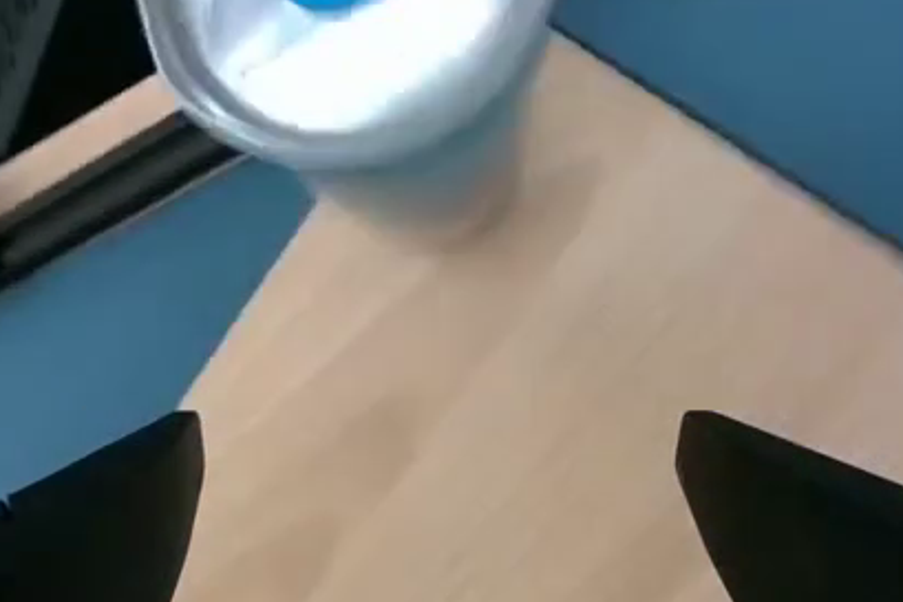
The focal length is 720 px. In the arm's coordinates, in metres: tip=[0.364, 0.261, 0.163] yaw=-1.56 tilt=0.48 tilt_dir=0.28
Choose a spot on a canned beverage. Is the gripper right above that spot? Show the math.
Canned beverage: at (347, 27)
Going straight down, the gripper lands at: (461, 423)
Error right in the image ≈ -0.009 m
Error up in the image ≈ 0.052 m
Image right, in the arm's axes = (cos(yaw), sin(yaw)) = (cos(-1.56), sin(-1.56)) = (0.011, -1.000)
Image up, in the arm's axes = (-sin(yaw), cos(yaw)) = (1.000, 0.011)
Move = error right × image right + error up × image up = -0.009 × (0.011, -1.000) + 0.052 × (1.000, 0.011) = (0.052, 0.010) m
New position = tip + move = (0.364, 0.261) + (0.052, 0.010) = (0.416, 0.271) m
Length of the move = √(0.052² + 0.010²) = 0.053 m
Lined up (within 0.02 m)? 0.053 ≥ 0.02, so no
